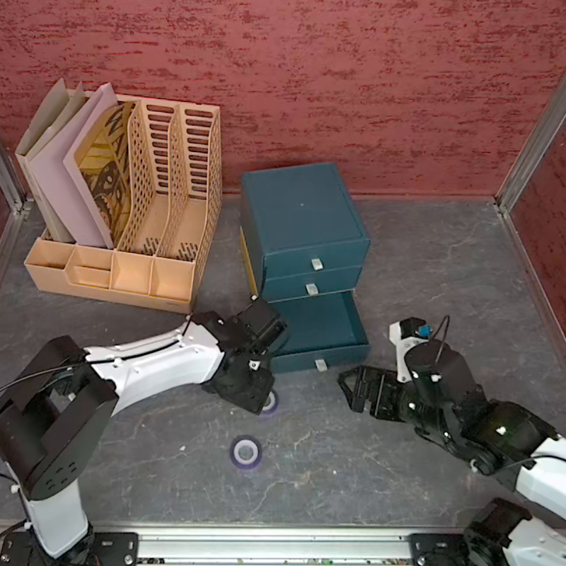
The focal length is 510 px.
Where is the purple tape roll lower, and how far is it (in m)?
(245, 452), 0.857 m
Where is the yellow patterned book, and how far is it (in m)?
(104, 160), 1.006 m
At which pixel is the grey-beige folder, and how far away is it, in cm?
(62, 102), 96.8 cm
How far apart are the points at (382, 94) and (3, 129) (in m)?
0.818
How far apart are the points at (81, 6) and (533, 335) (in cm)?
105.4
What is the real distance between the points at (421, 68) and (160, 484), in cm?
89.9
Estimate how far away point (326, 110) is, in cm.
108.2
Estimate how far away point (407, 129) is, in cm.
112.2
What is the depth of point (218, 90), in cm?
104.7
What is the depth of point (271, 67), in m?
1.000
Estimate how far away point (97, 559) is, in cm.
75.1
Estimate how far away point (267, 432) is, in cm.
88.3
